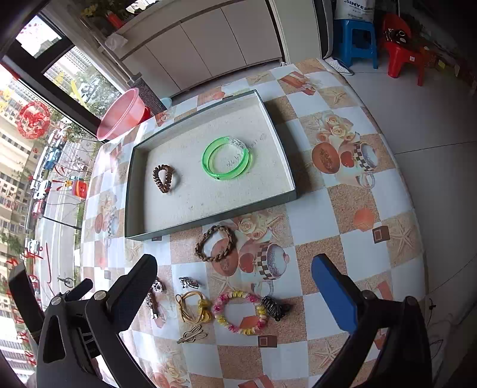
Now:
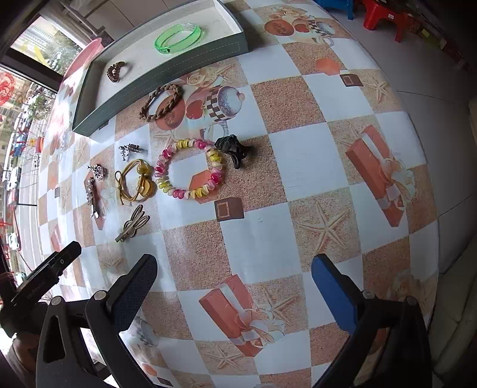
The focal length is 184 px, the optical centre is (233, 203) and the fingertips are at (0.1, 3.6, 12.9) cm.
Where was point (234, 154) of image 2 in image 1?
[276, 316]
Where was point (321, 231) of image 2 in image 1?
[326, 356]
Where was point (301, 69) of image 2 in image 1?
[341, 226]
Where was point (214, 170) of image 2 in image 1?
[260, 320]
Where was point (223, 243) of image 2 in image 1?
[260, 359]
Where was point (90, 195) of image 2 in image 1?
[149, 302]
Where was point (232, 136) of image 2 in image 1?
[277, 304]
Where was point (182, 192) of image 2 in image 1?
[236, 329]
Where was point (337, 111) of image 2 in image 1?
[361, 272]
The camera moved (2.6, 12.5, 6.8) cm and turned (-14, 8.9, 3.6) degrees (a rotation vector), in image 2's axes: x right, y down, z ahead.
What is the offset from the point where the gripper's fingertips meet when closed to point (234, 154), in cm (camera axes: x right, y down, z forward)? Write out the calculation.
Match in image 1: (276, 316)
Lens distortion: too large to triangulate
Estimated depth ≈ 15.3 cm
Right of the camera = (x - centre x) · depth / focal length = (234 - 233) · 15.3 / 184 = 0.1 cm
Down from the camera = (y - centre y) · depth / focal length = (154 - 203) · 15.3 / 184 = -4.1 cm
From the fingertips = (right, down, depth) - fingertips = (0.1, -4.1, 15.3) - (0.1, 3.6, 12.9) = (0.0, -7.7, 2.4) cm
Between the fingers? no
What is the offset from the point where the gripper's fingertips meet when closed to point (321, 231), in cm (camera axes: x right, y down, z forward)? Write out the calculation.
Match in image 1: (326, 356)
Lens distortion: too large to triangulate
Estimated depth ≈ 15.0 cm
Right of the camera ≈ 7.9 cm
Down from the camera ≈ 2.5 cm
From the fingertips = (right, down, depth) - fingertips = (7.9, 2.5, 15.0) - (0.1, 3.6, 12.9) = (7.8, -1.1, 2.1) cm
Between the fingers? no
